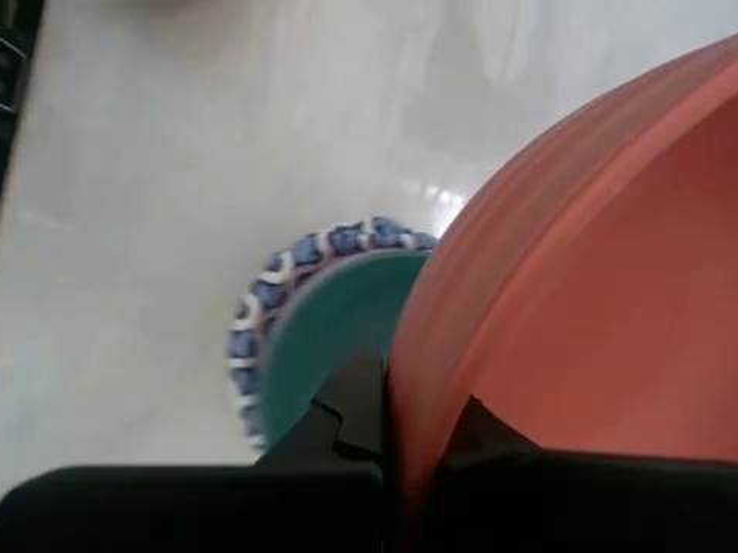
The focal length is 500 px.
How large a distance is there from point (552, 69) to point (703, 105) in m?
0.383

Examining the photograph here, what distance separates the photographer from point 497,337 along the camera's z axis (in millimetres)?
67

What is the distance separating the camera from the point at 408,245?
0.307 meters

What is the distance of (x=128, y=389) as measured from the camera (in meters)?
0.351

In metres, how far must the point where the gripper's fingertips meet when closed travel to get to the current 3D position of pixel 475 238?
0.039

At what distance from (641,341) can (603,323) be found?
0.58 inches

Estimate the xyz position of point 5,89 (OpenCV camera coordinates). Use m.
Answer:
(-0.254, -0.131, 0.324)

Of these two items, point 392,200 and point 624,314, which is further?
point 392,200

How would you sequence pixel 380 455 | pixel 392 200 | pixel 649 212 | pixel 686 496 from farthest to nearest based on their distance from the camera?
pixel 392 200, pixel 649 212, pixel 380 455, pixel 686 496

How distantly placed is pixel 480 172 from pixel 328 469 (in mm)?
379

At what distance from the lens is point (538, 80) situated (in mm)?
403

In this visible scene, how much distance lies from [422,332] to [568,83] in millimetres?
391

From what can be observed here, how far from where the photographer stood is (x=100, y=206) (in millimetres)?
353

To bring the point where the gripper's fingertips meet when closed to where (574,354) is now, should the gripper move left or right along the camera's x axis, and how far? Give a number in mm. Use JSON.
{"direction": "right", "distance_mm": 50}

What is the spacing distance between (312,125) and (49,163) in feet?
0.650

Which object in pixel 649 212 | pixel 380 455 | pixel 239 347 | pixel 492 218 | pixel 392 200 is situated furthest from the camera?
pixel 392 200

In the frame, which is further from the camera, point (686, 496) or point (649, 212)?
point (649, 212)

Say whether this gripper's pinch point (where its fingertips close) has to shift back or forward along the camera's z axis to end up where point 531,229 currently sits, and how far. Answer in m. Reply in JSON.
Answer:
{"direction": "back", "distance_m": 0.040}

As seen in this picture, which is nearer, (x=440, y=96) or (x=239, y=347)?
(x=239, y=347)

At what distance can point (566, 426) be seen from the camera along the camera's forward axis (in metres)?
0.135

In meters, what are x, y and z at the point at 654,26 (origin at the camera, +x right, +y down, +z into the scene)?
(0.229, -0.202, 0.421)

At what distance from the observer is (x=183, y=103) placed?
361 mm

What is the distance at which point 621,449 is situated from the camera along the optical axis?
0.142 meters

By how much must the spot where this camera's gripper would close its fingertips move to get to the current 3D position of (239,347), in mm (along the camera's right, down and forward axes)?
(-83, 26, 197)

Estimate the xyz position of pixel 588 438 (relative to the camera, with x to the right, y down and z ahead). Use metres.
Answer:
(0.058, 0.044, 0.139)

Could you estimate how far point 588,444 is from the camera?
5.47 inches

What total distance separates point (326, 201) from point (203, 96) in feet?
0.400
